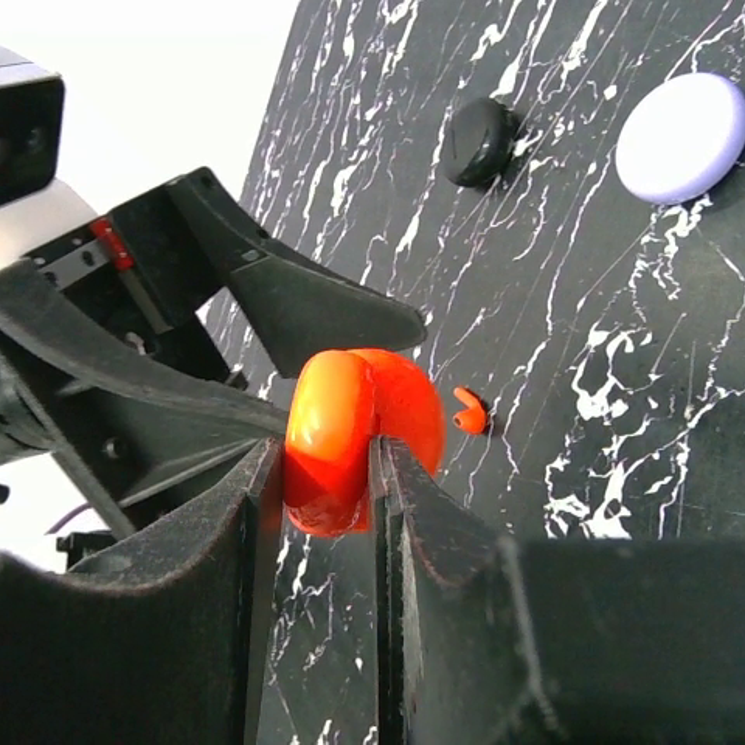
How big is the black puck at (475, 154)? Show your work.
Real size ≈ 4.7 cm
Edges: (469, 186), (488, 98)
Size in the image = √((488 - 469)² + (186 - 98)²) = 90 px
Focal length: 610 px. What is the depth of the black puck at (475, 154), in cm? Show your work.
Depth = focal length × real size / size in the image = 610 × 4.7 / 90 = 31.9 cm
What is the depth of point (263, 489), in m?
0.106
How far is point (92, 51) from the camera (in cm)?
62.8
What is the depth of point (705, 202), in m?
0.236
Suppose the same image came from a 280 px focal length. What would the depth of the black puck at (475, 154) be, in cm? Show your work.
Depth = focal length × real size / size in the image = 280 × 4.7 / 90 = 14.6 cm
